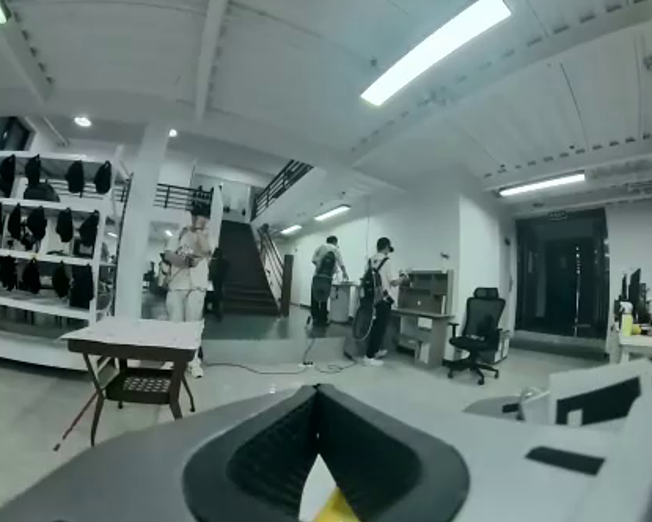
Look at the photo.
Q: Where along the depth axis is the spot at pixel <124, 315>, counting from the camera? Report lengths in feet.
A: 5.7
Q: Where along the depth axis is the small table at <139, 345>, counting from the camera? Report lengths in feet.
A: 2.7
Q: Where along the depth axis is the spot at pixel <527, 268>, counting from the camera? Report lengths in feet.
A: 13.2
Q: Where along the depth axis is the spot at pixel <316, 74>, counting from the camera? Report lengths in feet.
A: 5.8
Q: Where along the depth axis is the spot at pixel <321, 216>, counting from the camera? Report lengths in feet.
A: 15.6
